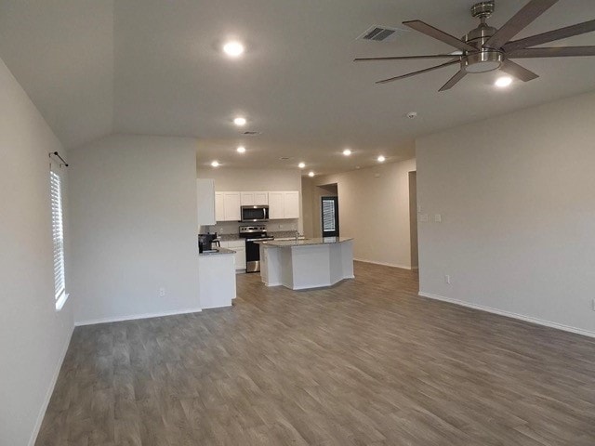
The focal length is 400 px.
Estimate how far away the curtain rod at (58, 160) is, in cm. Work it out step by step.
Edge pixels: (50, 151), (68, 166)
Actual size: about 23.0 cm
Size in the image = sqrt((68 - 50)^2 + (166 - 151)^2) = 23 px
Distance = focal length * actual size / size in the image = 400 * 23.0 / 23 = 400.0 cm
